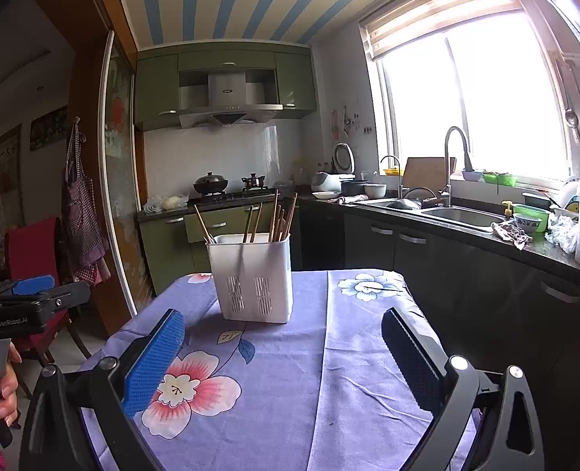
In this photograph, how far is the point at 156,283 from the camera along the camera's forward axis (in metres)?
1.86

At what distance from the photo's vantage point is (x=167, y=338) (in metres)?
0.09

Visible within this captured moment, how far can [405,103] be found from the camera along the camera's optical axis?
148.5 centimetres

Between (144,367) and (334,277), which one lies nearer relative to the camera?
(144,367)

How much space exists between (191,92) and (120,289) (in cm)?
198.8

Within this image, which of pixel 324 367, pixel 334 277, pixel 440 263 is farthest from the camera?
pixel 440 263

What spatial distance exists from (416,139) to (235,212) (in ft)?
4.90

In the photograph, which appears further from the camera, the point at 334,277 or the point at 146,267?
the point at 146,267

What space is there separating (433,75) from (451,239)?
1.26m

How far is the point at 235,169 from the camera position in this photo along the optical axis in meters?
2.42

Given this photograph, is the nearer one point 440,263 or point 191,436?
point 191,436

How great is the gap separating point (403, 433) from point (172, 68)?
8.467 ft

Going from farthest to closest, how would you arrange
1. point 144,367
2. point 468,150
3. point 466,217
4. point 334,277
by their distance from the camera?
point 466,217 > point 468,150 > point 334,277 > point 144,367

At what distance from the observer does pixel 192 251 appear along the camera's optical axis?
6.244ft

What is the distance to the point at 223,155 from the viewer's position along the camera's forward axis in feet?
7.69

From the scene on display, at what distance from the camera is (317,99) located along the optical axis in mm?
2190

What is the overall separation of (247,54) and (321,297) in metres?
2.36

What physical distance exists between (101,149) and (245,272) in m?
1.29

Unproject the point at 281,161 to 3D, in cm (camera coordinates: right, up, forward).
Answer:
(-8.7, 81.8, 260.2)

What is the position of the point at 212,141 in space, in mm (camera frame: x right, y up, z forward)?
(-785, 968, 2274)

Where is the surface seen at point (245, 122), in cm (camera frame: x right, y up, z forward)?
(-45.5, 120.0, 234.9)

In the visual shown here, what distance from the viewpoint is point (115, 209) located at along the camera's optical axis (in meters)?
1.27

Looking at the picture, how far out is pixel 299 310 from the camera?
470 mm
